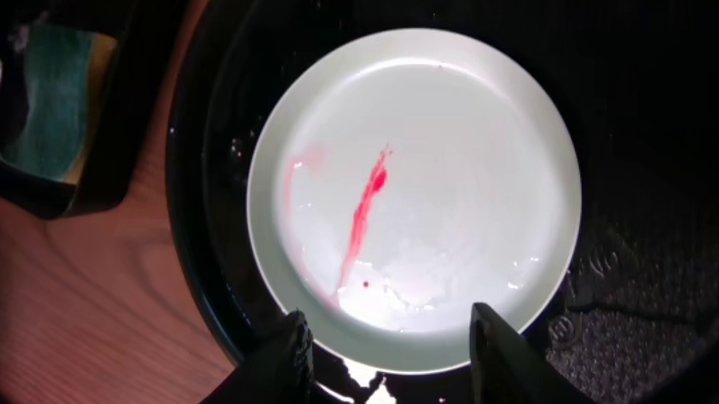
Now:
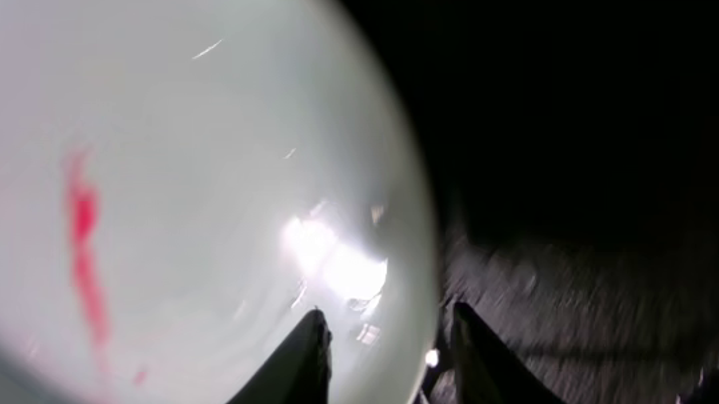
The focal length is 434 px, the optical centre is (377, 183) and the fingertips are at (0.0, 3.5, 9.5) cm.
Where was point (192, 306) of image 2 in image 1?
[416, 246]
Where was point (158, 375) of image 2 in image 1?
[375, 286]
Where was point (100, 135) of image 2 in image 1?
[403, 147]
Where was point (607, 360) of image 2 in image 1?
[655, 321]
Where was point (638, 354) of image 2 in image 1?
[673, 319]
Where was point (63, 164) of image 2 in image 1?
[378, 156]
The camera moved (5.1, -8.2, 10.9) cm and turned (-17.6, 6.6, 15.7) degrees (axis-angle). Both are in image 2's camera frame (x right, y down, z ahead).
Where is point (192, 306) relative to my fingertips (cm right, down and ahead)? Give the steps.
In image 1: (416, 246)
Lens distortion: small
Without the rotation = (416, 246) rotated by (17.6, -6.6, -15.7) degrees = (363, 107)
Disparity in y = 107 - 306 = -199 px
Pixels from centre = 107 - 183 = -76 px
Depth = (focal length * move down - pixels from centre * move ahead) / disparity = (434 * (-8.2) - (-76) * 10.9) / (-199) = (-3558.8 - (-828.4)) / (-199) = -2730.4 / (-199) = 13.7 cm
Right of the camera = (x - centre x) * depth / focal length = (192 - 377) * 13.7 / 434 = -5.8 cm
Down from the camera = (y - centre y) * depth / focal length = (306 - 183) * 13.7 / 434 = 3.9 cm
Offset = (right, down, depth) - fingertips = (-5.8, 3.9, 13.7) - (0.0, 3.5, 9.5) = (-5.8, 0.4, 4.2) cm
Between the fingers? no
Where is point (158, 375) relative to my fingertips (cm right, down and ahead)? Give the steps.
In image 1: (375, 286)
Lens distortion: small
Without the rotation = (375, 286) rotated by (17.6, -6.6, -15.7) degrees = (335, 156)
Disparity in y = 156 - 375 = -219 px
Pixels from centre = 156 - 183 = -27 px
Depth = (focal length * move down - pixels from centre * move ahead) / disparity = (434 * (-8.2) - (-27) * 10.9) / (-219) = (-3558.8 - (-294.3)) / (-219) = -3264.5 / (-219) = 14.9 cm
Right of the camera = (x - centre x) * depth / focal length = (158 - 377) * 14.9 / 434 = -7.5 cm
Down from the camera = (y - centre y) * depth / focal length = (375 - 183) * 14.9 / 434 = 6.6 cm
Offset = (right, down, depth) - fingertips = (-7.5, 6.6, 14.9) - (0.0, 3.5, 9.5) = (-7.5, 3.1, 5.4) cm
Between the fingers? no
